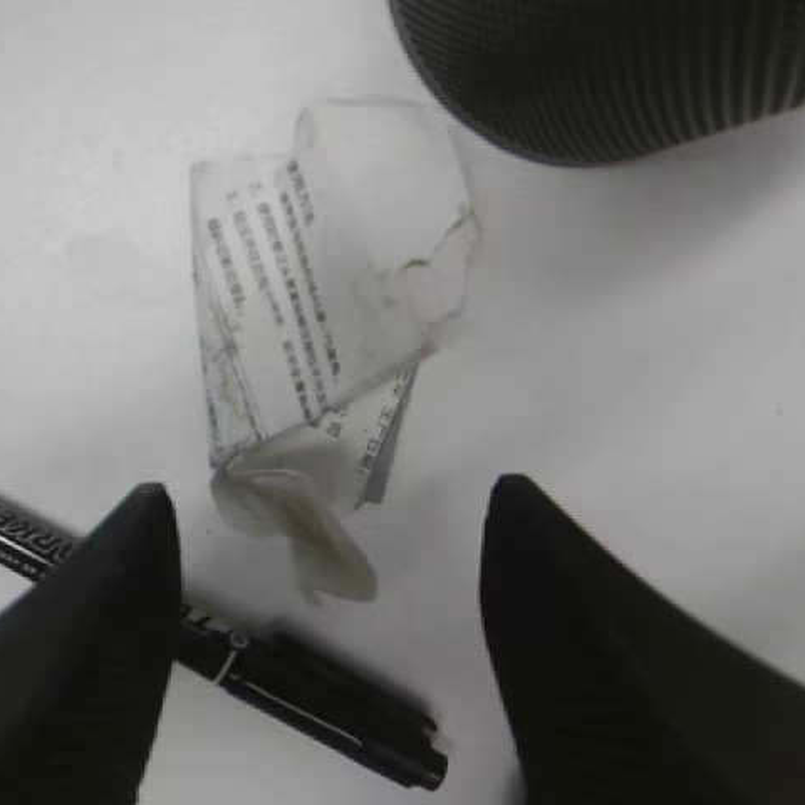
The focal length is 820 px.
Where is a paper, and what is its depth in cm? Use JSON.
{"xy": [312, 353], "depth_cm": 13.9}
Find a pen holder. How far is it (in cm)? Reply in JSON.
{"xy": [569, 83], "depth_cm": 12.0}
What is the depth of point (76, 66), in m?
0.15
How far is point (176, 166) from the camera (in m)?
0.15
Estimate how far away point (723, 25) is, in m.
0.09
